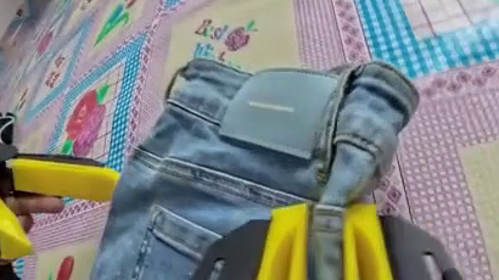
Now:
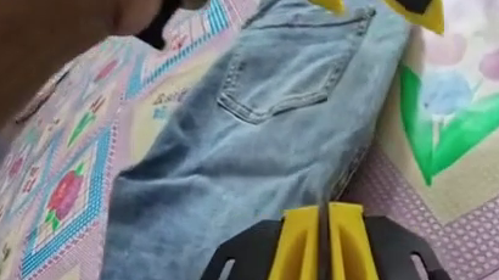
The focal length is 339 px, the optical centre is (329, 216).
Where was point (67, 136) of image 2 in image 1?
[96, 30]
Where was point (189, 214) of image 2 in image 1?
out of view
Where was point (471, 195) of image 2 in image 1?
out of view
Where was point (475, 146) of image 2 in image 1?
out of view
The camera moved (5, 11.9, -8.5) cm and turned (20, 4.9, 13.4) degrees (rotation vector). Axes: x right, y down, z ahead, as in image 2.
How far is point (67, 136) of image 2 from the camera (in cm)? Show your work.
Match in image 1: (96, 30)
Lens distortion: too large to triangulate
Depth by eye ≈ 59.5 cm
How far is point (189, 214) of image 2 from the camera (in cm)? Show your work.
Match in image 1: out of view, so can't triangulate
Depth by eye ≈ 24.6 cm
